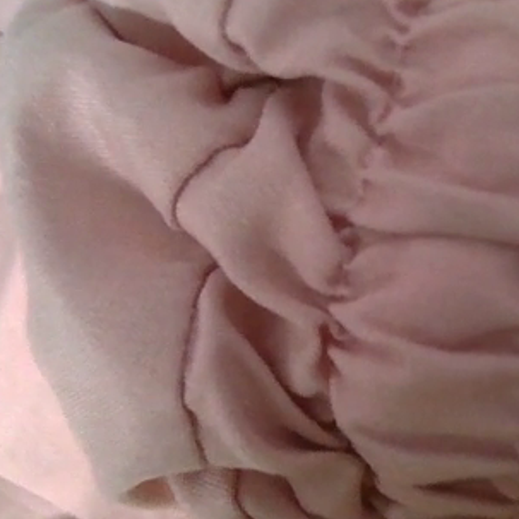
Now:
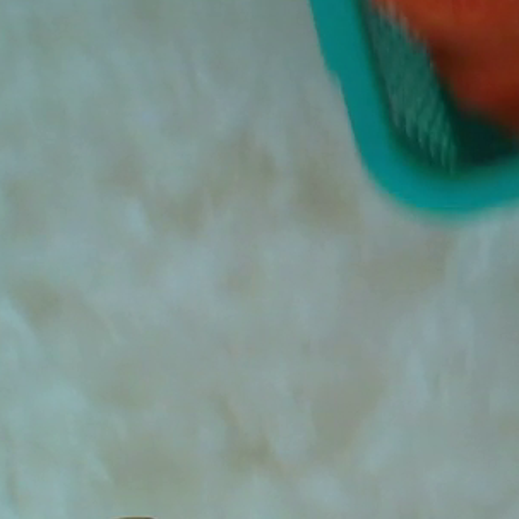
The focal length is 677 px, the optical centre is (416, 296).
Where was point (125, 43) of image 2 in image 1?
out of view
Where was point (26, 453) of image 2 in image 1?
out of view
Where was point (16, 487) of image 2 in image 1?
out of view
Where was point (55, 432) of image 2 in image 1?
out of view
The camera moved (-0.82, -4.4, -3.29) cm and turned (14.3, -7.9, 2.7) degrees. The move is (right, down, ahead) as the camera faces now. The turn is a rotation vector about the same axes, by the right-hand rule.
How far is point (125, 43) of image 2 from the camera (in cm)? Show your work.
In image 1: out of view, so can't triangulate
Depth by eye ≈ 36.9 cm
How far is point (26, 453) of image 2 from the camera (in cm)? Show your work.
In image 1: out of view, so can't triangulate
Depth by eye ≈ 34.4 cm
